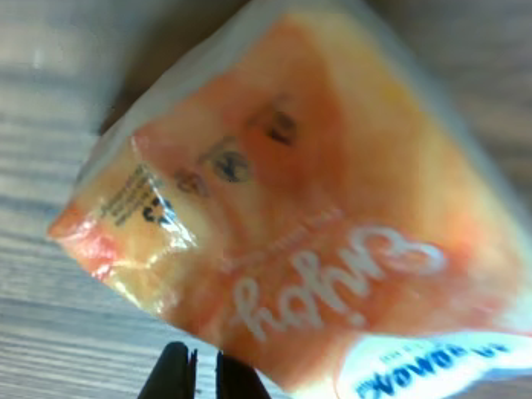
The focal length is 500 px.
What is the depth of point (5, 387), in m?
0.151
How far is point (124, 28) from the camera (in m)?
0.078
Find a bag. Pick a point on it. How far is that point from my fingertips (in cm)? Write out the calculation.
Where the fingertips would meet: at (217, 371), depth ≈ 9.5 cm
Bag: at (295, 213), depth ≈ 7.6 cm
Forward = object depth - fingertip depth = 7.6 - 9.5 = -1.9 cm
Right of the fingertips ≈ 1.2 cm
Down from the fingertips ≈ -3.1 cm
Straight-line distance = √(forward² + right² + down²) = √((-1.9)² + 1.2² + (-3.1)²) = 3.8 cm
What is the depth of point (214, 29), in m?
0.076
